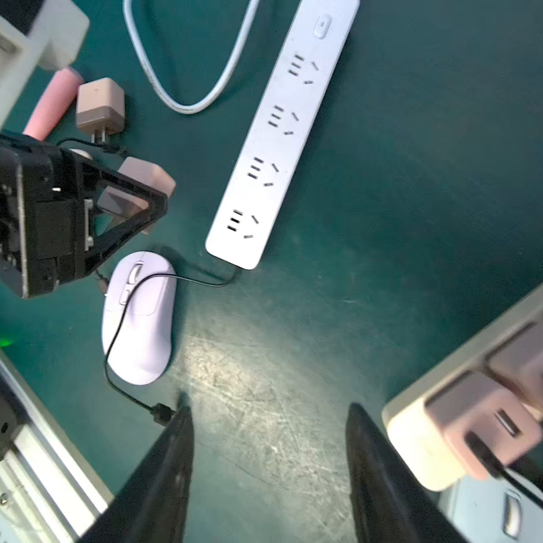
Prompt: If the lilac mouse were nudged slightly rightward in the image, would it get farther sideways from the white power strip?
[A] yes
[B] no
Response: B

Prompt: When swapping the white power strip and the lilac mouse, which object travels toward the right of the frame: the white power strip or the lilac mouse?
[A] the white power strip
[B] the lilac mouse
Response: B

